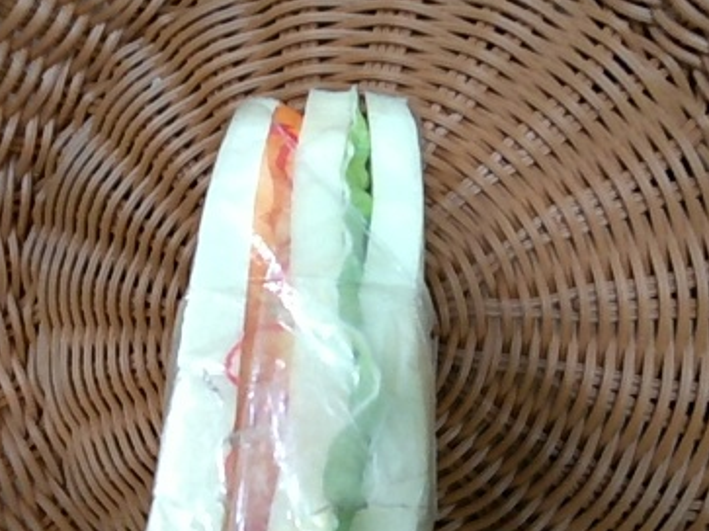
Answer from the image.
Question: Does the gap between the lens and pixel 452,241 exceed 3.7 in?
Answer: Yes.

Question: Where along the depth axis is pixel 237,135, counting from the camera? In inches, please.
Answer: 7.3 in.

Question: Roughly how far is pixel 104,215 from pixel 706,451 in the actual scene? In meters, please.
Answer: 0.185 m.

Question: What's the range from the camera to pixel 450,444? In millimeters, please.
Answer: 216 mm.

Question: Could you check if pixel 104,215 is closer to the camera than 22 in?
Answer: Yes.

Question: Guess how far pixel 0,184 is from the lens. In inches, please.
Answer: 9.2 in.

